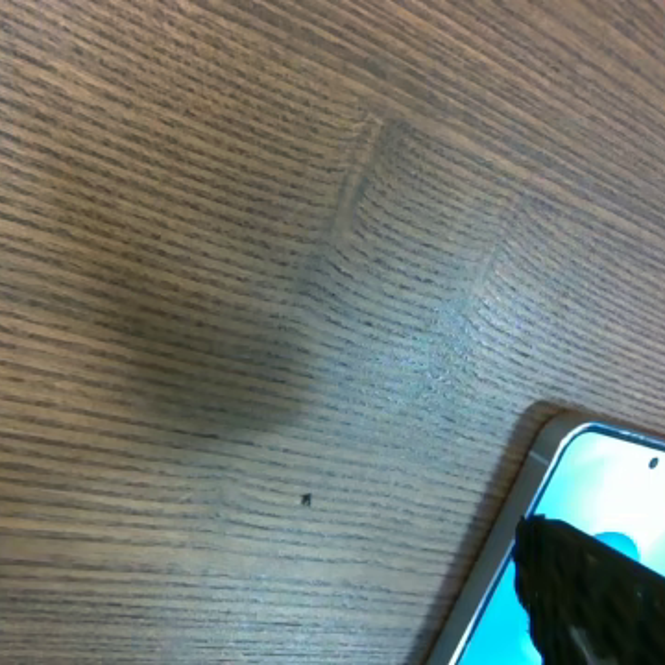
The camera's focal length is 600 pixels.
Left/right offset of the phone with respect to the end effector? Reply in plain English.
4 inches right, approximately.
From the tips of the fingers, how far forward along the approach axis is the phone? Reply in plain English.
2 inches forward.
